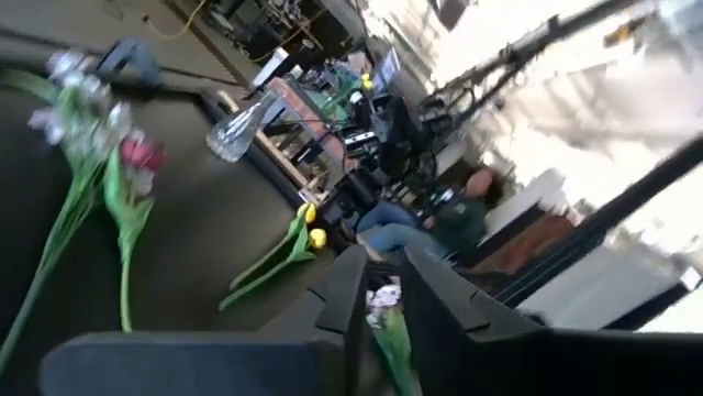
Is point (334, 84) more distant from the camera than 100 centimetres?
Yep

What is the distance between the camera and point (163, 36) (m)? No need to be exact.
Around 3.44 metres.

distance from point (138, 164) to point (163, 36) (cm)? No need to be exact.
~380 centimetres

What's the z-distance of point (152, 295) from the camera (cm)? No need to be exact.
Roughly 31 centimetres.

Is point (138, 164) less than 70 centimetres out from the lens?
Yep

